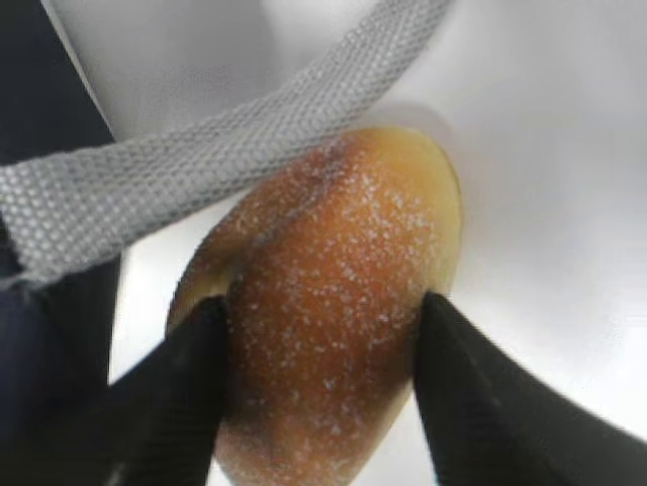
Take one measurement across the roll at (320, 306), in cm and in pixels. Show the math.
True size: about 5.4 cm
Edge pixels: (193, 258), (412, 341)
Apparent size = sqrt((412 - 193)^2 + (341 - 258)^2) = 234 px
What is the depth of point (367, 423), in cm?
10.4
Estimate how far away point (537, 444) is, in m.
0.063
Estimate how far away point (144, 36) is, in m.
0.204
